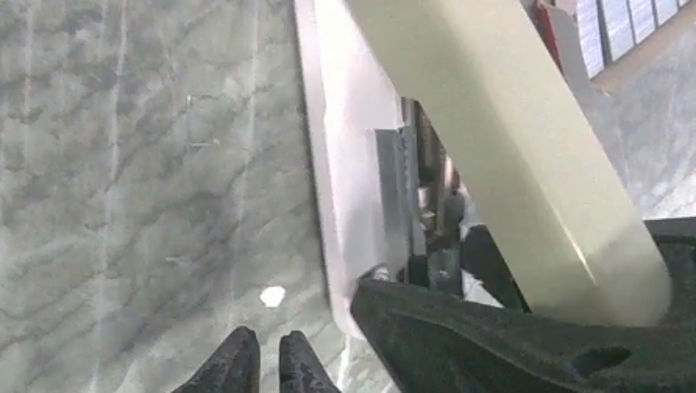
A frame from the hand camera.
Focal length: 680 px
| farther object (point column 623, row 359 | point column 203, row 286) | point column 203, row 286 |
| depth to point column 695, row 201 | 302 millimeters |
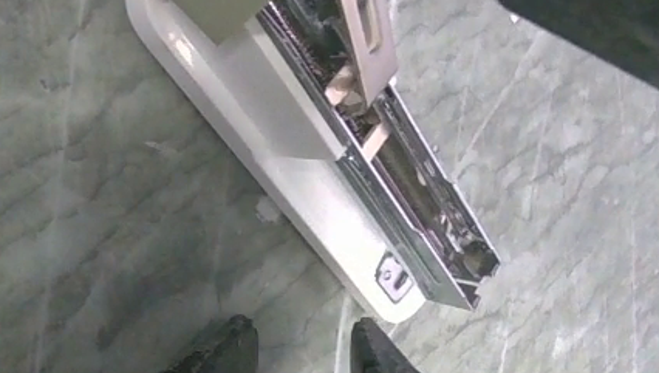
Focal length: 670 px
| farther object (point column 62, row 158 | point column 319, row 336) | point column 319, row 336 |
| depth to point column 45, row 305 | 120 millimeters |
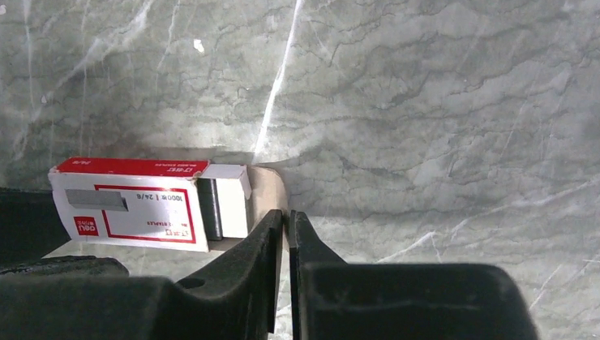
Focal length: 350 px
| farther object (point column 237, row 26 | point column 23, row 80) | point column 23, row 80 |
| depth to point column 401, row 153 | 142 millimeters |
